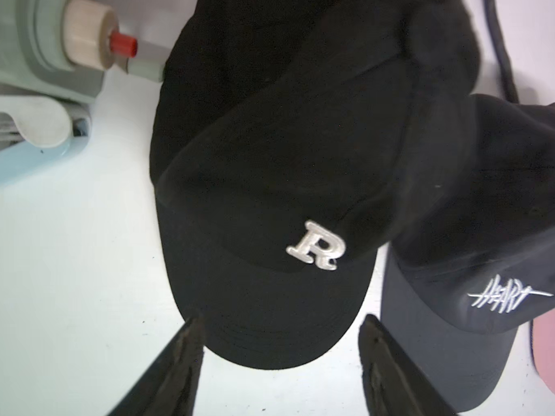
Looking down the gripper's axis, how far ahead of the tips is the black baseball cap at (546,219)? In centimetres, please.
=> Estimated 7.3 cm.
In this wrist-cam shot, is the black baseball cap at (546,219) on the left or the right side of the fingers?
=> Pretty sure it's right.
